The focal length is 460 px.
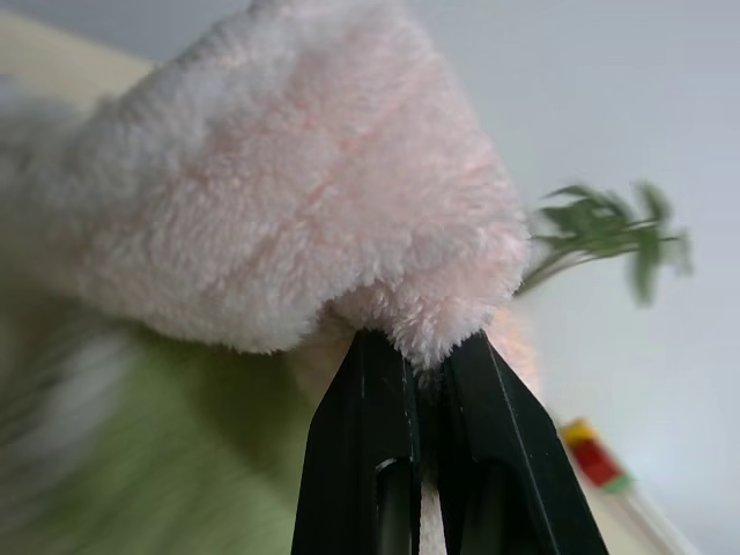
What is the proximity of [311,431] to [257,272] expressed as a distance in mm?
24

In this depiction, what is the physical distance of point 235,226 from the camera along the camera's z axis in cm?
6.5

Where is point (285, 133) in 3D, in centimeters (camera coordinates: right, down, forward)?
(-1.2, -2.1, 6.5)

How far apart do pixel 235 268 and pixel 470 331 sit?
0.120 ft

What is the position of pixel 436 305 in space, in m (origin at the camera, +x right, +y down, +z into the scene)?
(0.010, 0.004, 0.070)

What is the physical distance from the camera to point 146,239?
6.4 centimetres

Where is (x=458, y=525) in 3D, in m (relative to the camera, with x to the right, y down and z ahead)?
(0.013, 0.036, 0.065)

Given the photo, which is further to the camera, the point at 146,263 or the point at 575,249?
the point at 575,249

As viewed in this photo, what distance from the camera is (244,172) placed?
2.52 inches

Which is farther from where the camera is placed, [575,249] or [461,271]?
[575,249]

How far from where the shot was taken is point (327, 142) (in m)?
0.067

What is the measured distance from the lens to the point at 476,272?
7.2 centimetres

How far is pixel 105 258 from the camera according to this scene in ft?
0.214

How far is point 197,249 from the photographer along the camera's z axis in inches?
2.54

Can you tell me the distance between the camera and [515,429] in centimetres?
6.3

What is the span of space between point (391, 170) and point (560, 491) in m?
0.050

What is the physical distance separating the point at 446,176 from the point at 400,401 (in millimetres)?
35

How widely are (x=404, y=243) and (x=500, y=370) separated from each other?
0.024m

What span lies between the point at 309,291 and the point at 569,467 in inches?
1.73

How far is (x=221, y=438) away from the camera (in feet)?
0.322
